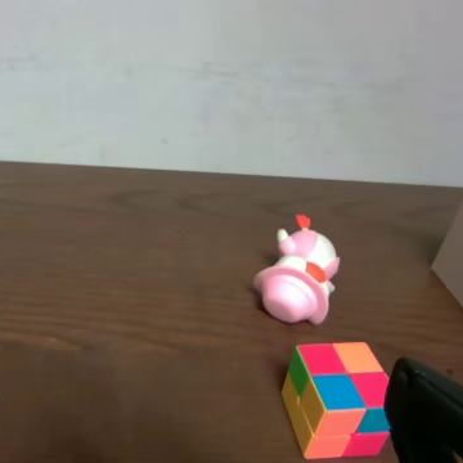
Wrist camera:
> Reading the photo as a north-up map, which of the white-and-pink duck toy or the colour cube at (x=335, y=387) would you reach first when walking in from its northern edge?
the white-and-pink duck toy
> If the gripper is at the image centre, which way, left or right, must it move in the image to reach the colour cube at (x=335, y=387)?
right
> If the photo is cropped starting at the lower edge, would the colour cube at (x=335, y=387) be removed before the white-and-pink duck toy?
yes
